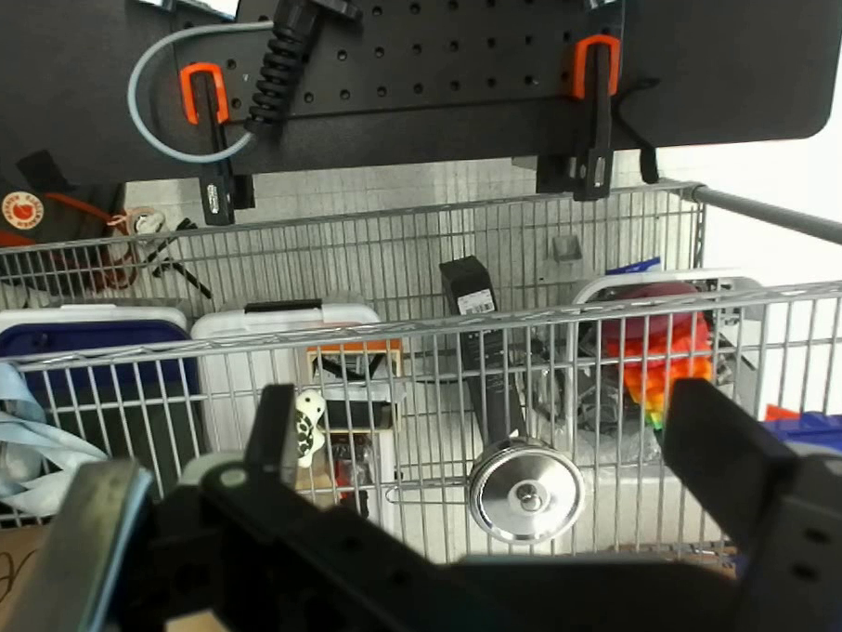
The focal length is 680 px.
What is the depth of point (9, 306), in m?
1.30
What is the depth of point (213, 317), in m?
1.04
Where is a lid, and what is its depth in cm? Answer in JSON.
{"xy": [528, 497], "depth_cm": 61.4}
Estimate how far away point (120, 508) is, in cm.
10.4
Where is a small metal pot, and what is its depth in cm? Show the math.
Location: (503, 449)
Edges: (470, 472), (579, 517)
Apparent size = sqrt((579 - 470)**2 + (517 - 472)**2) = 118 px
True size ~ 11.1 cm
Distance = focal length * true size / apparent size = 680 * 11.1 / 118 = 64.0 cm
